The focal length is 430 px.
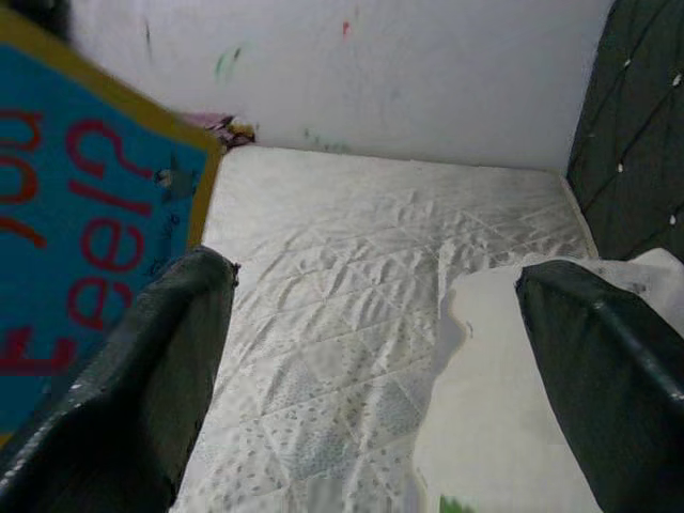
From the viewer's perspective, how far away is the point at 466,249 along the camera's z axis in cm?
94.3

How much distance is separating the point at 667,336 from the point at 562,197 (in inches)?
48.07

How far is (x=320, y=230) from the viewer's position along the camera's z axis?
1.02 meters

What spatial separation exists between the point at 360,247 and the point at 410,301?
208 mm

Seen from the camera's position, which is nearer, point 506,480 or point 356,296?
point 506,480

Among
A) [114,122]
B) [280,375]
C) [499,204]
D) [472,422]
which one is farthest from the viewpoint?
[499,204]

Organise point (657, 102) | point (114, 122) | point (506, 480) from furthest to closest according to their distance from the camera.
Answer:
point (657, 102) → point (506, 480) → point (114, 122)

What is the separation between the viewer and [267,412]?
582 mm

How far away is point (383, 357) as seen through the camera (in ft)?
2.20

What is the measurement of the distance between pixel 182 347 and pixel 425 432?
428 mm

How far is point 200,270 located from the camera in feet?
0.28

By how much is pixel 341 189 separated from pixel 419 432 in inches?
33.61

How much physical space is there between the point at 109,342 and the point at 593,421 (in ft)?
0.26

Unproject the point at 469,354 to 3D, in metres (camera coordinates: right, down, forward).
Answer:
(0.144, 0.112, 0.487)

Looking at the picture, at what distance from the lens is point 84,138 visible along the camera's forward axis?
0.626 feet

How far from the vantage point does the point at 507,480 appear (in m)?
0.35

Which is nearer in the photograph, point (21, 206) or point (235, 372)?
point (21, 206)

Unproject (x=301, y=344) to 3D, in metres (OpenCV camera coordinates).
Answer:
(-0.060, 0.144, 0.693)

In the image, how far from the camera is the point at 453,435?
1.344 ft

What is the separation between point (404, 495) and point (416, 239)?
579 millimetres

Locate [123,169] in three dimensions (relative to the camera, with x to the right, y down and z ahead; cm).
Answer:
(-10.1, -3.9, 20.4)

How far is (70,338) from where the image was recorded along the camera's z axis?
7.28 inches

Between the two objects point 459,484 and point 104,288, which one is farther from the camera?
point 459,484
